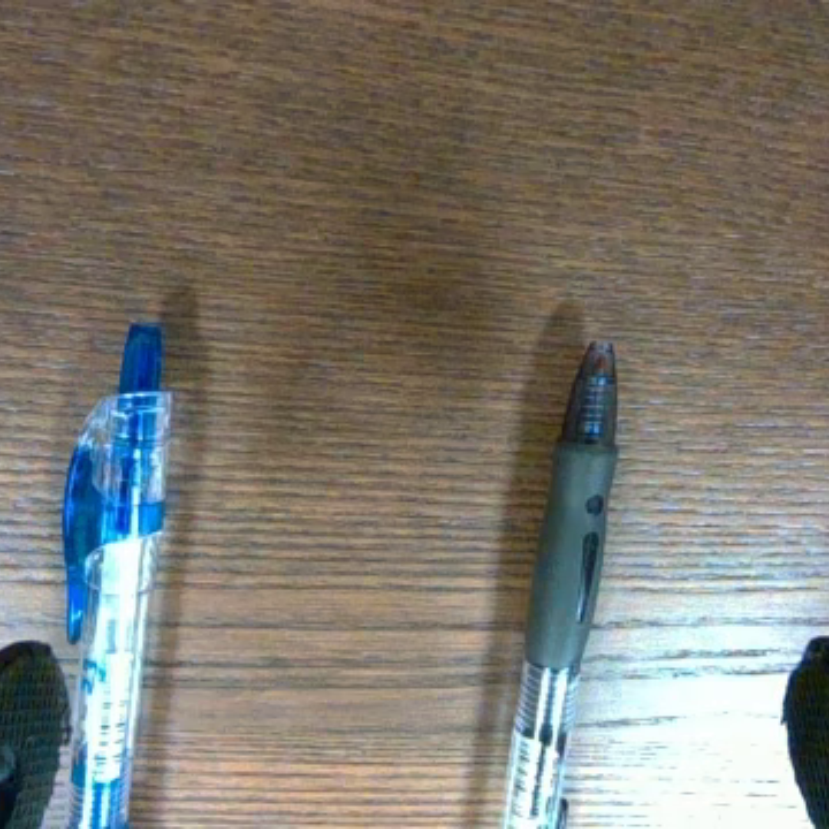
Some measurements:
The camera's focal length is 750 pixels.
Query: Suppose a light puff of air blows the grey pen seen at (572, 533) slightly toward the camera's right. Do the grey pen seen at (572, 533) and the blue pen seen at (118, 468) end up closer together or further apart?
Result: further apart
Query: If the grey pen seen at (572, 533) drifted to the left in the image and the blue pen seen at (118, 468) didn't move, would the two get closer horizontally?
Result: yes
